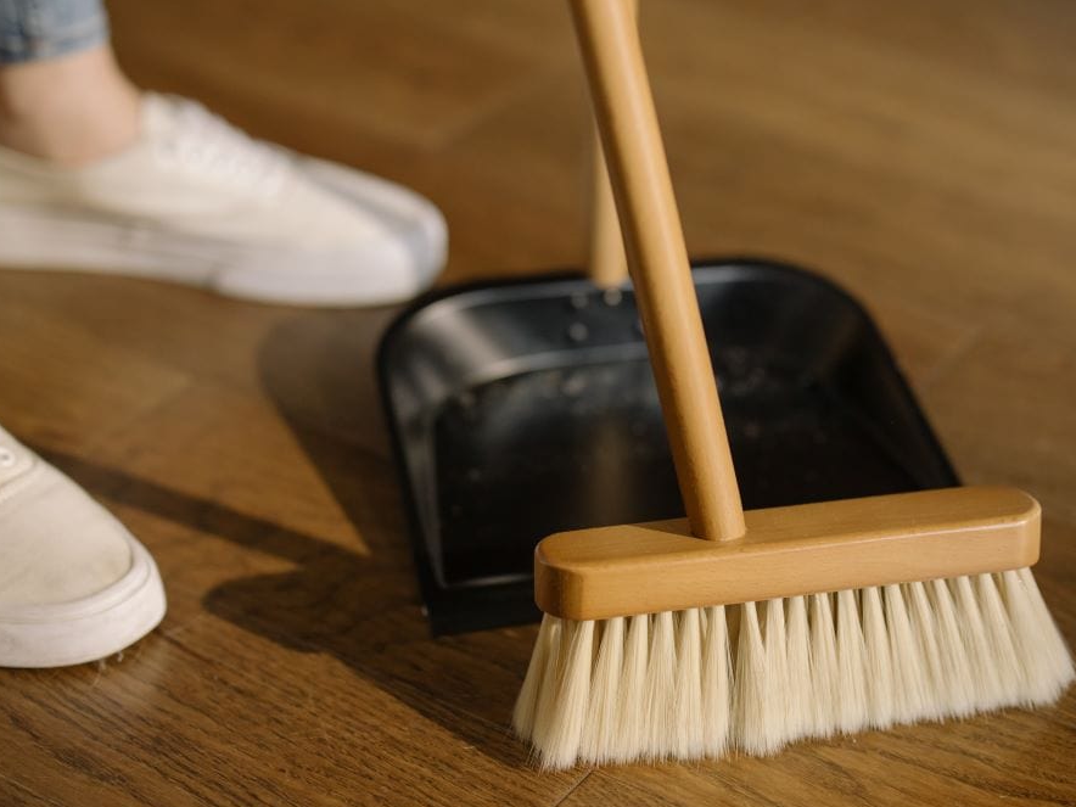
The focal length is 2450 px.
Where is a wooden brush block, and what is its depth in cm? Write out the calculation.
Position in the image: (789, 553)
Opposite edges: (536, 583), (1040, 522)
Size in pixels = sqrt((1040 - 536)**2 + (583 - 522)**2) = 508 px
Actual size ~ 20.1 cm
Depth = focal length * actual size / size in pixels = 2450 * 20.1 / 508 = 96.9 cm
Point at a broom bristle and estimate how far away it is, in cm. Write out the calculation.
Position in the image: (786, 670)
Opposite edges: (515, 710), (1058, 634)
Size in pixels = sqrt((1058 - 515)**2 + (710 - 634)**2) = 548 px
Actual size ~ 22.3 cm
Depth = focal length * actual size / size in pixels = 2450 * 22.3 / 548 = 99.7 cm
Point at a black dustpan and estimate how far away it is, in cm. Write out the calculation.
Position in the image: (597, 426)
Opposite edges: (399, 452), (898, 374)
Size in pixels = sqrt((898 - 399)**2 + (452 - 374)**2) = 505 px
Actual size ~ 24.4 cm
Depth = focal length * actual size / size in pixels = 2450 * 24.4 / 505 = 118.4 cm
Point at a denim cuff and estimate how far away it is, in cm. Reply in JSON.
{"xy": [13, 44], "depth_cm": 122.5}
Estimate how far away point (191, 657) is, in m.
1.050
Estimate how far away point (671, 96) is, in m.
1.475
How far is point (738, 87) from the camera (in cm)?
148.9
